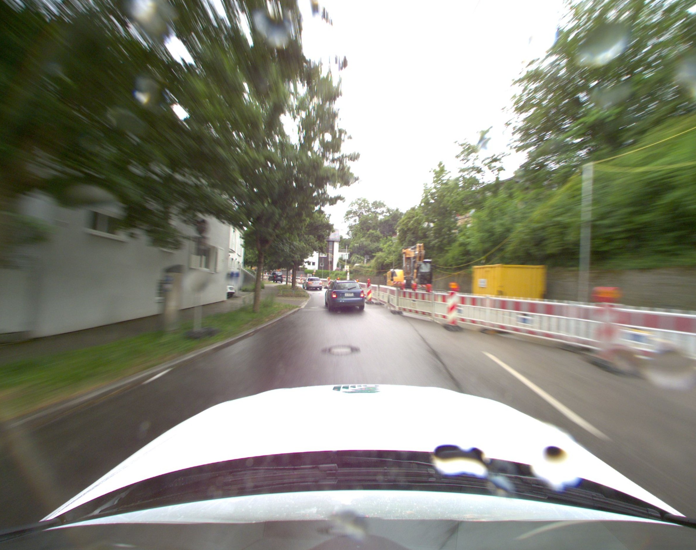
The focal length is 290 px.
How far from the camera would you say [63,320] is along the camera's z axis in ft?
23.0

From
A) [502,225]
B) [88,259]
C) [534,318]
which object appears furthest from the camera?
[502,225]

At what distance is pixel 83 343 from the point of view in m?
5.74

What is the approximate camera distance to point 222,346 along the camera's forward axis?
255 inches

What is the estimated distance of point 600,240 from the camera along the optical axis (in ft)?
34.3

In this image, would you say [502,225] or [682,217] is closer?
[682,217]

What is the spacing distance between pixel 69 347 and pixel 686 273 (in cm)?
1472

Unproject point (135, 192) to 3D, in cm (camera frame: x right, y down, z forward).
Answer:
(-334, -128, 455)

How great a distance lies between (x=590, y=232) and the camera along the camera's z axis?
35.1 ft

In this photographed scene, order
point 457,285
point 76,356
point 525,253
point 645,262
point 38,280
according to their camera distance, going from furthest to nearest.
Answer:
point 457,285
point 525,253
point 645,262
point 38,280
point 76,356

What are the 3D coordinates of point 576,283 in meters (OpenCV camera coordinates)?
(9.59, 0.36, 11.80)

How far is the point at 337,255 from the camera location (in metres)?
74.1

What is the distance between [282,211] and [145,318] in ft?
18.5

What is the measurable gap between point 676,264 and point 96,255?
53.5 feet

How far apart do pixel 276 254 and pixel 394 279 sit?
910 centimetres

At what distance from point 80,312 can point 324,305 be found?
10.2 meters

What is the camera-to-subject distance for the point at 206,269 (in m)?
13.9

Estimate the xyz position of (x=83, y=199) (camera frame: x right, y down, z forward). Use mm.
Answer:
(-4921, -1380, 5400)

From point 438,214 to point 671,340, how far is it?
22.4 meters

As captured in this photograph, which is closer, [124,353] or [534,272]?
[124,353]

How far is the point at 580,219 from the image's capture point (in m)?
10.9

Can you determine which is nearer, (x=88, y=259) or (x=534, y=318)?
(x=88, y=259)

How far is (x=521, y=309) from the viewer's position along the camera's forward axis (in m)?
7.55
